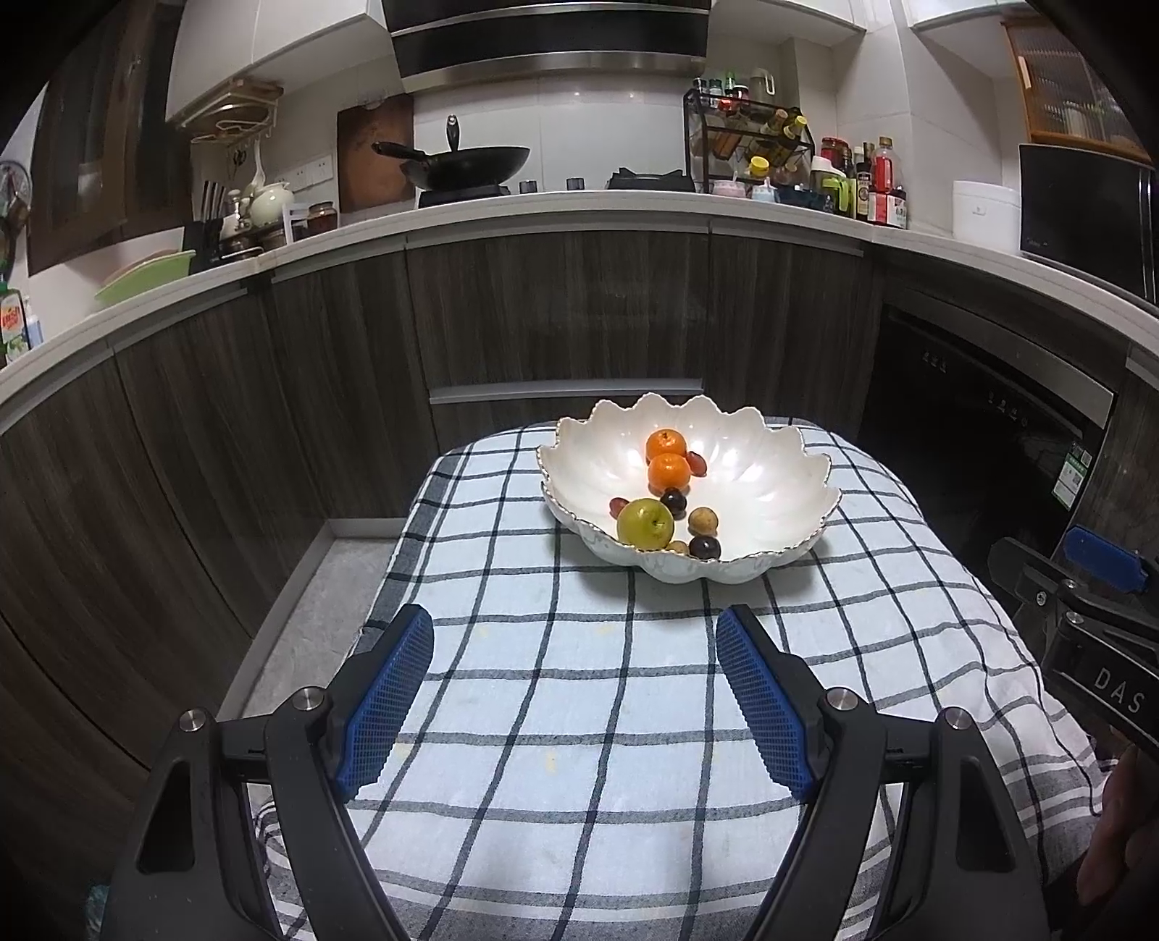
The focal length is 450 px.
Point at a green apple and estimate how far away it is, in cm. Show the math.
Pixel: (644, 522)
Edges: (616, 524), (674, 524)
Apparent span = 674 - 616 = 58 px
Real span ≈ 4.7 cm
Distance = focal length × real span / apparent span = 450 × 4.7 / 58 = 36.5 cm
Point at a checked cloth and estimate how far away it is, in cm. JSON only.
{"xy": [579, 695], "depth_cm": 27.2}
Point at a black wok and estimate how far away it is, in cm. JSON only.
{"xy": [471, 163], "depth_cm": 77.7}
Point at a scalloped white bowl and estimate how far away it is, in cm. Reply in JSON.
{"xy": [761, 463], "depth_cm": 45.5}
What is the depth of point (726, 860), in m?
0.166
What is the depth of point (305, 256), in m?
0.697
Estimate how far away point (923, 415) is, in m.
0.640
